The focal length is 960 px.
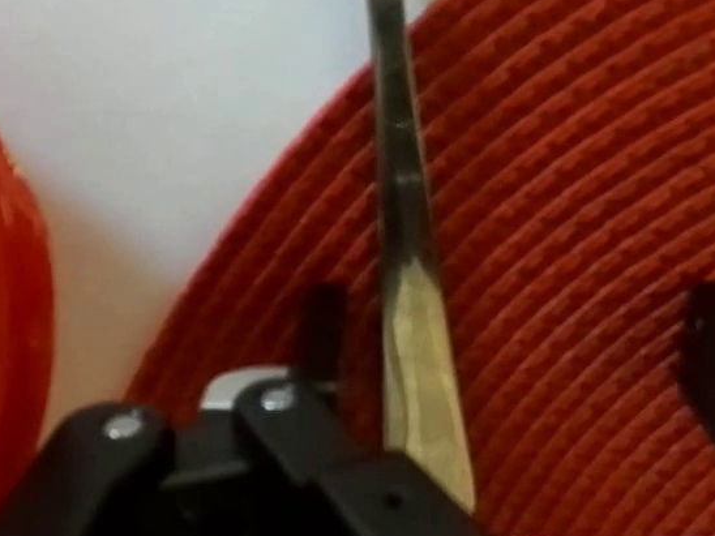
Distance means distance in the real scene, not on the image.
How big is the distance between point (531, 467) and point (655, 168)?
58 mm

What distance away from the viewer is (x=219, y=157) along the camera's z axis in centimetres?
15.9

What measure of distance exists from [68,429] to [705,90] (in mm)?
110

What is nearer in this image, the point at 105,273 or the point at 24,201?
the point at 24,201

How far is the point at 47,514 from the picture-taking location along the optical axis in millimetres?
101

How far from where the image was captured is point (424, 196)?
151 mm

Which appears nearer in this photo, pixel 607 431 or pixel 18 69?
pixel 18 69

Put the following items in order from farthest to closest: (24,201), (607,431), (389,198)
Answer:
1. (607,431)
2. (389,198)
3. (24,201)

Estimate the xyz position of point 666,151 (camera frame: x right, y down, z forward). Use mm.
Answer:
(51, -19, 158)

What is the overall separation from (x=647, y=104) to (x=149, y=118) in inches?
3.21

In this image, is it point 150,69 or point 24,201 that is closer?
point 24,201

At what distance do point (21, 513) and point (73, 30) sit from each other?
8.2 cm

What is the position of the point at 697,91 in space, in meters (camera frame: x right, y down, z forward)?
(0.055, -0.029, 0.154)

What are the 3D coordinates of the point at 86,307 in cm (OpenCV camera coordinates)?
(-4.7, 0.7, 16.7)

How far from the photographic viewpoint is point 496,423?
0.564ft

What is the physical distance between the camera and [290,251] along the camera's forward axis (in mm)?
158

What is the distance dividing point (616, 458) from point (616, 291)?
3.2 cm

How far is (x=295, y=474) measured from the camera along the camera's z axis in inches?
4.21

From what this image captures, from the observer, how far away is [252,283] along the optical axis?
0.524 ft

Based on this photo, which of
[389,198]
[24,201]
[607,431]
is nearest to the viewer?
[24,201]

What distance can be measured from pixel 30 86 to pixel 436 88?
2.59 inches

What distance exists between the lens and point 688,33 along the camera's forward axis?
15.1cm

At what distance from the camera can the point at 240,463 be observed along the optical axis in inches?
4.66
